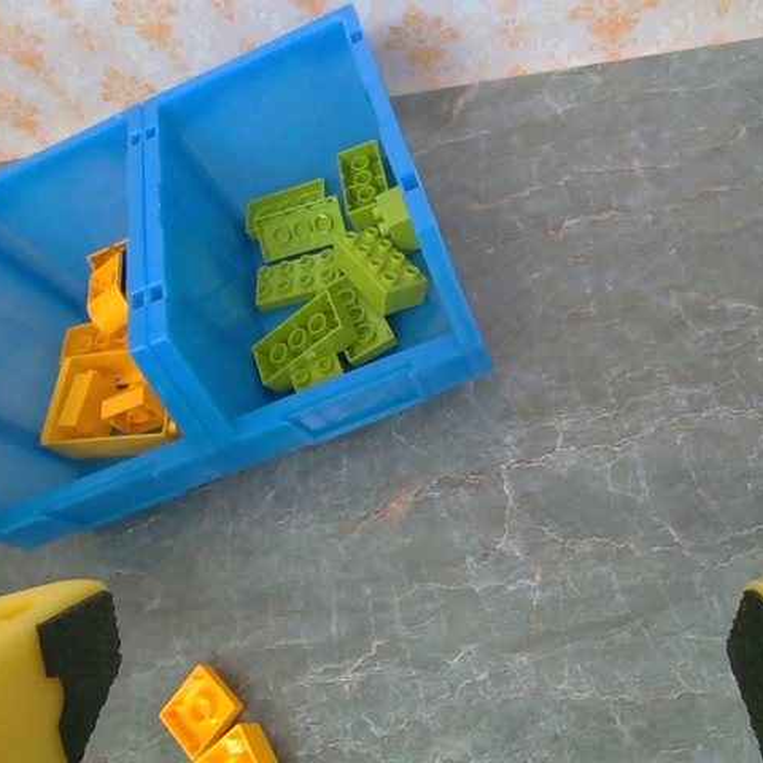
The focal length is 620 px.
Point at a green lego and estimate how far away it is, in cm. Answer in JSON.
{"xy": [391, 285], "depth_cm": 37.9}
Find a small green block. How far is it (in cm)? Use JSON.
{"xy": [310, 226], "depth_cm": 44.3}
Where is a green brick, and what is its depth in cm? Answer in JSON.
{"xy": [290, 282], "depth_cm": 42.8}
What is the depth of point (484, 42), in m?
0.471
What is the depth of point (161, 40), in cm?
51.4
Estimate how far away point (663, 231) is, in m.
0.380
